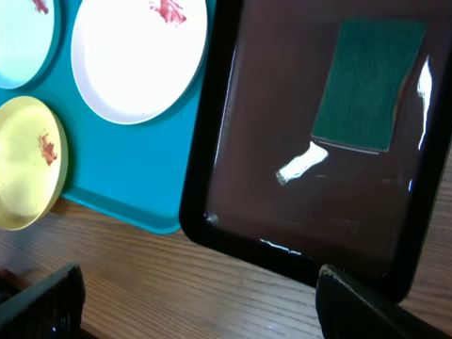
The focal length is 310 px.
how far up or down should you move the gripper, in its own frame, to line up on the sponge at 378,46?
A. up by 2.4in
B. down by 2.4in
A. up by 2.4in

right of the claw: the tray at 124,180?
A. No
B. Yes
A. No

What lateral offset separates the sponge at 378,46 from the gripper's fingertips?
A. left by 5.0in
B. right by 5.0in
B. right by 5.0in

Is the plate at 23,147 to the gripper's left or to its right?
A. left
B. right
A. left

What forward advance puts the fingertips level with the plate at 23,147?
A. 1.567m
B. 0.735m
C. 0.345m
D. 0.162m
C. 0.345m

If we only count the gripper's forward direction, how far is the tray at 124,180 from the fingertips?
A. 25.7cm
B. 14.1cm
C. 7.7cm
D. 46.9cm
A. 25.7cm

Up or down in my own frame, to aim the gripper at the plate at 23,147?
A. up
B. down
B. down

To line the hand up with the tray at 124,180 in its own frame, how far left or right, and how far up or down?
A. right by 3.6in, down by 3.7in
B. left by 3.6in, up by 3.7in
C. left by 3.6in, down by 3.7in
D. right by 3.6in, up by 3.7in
C. left by 3.6in, down by 3.7in

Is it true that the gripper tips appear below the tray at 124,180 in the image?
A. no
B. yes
B. yes

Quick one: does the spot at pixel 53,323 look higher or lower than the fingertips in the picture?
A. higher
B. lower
B. lower

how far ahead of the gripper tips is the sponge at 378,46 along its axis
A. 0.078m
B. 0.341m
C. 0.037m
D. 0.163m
D. 0.163m

